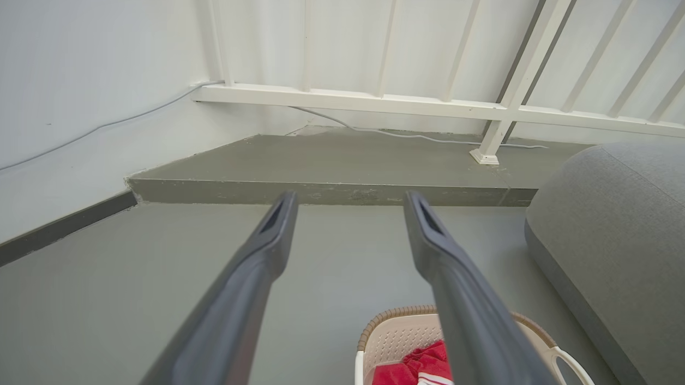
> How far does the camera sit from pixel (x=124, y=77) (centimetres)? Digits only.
50.2
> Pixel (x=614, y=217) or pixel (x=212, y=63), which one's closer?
pixel (x=614, y=217)
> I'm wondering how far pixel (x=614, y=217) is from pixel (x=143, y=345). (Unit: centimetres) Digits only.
80.8
